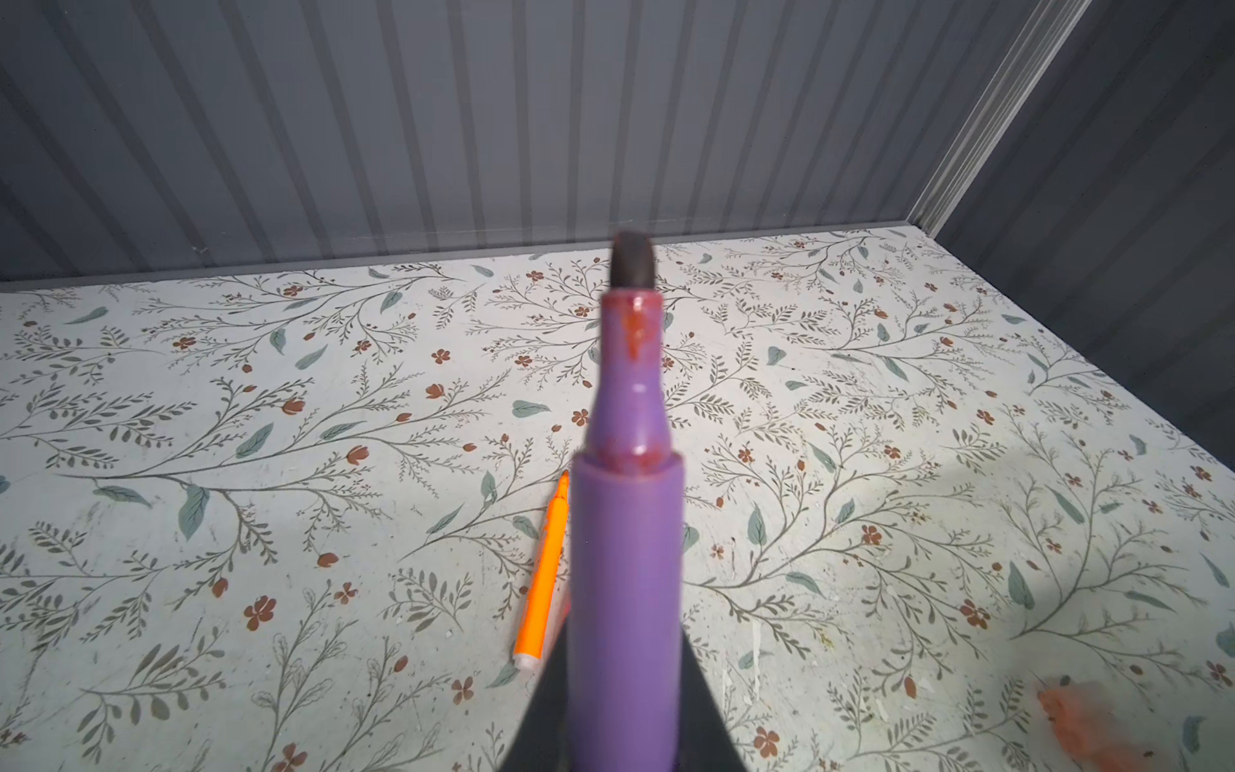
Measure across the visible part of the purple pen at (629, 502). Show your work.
Physical span ~ 1.4 cm
Edges: (570, 501), (683, 503)
Span in pixels = sqrt((683 - 570)**2 + (503 - 501)**2) = 113 px
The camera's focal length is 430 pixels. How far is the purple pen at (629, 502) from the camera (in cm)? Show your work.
Distance = focal length * physical span / span in pixels = 430 * 1.4 / 113 = 5.3 cm
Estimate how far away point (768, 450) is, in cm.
37.2
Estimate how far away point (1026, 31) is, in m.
0.553
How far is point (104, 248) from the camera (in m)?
0.429
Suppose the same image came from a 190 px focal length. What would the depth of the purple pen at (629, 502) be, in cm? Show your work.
Distance = focal length * physical span / span in pixels = 190 * 1.4 / 113 = 2.4 cm
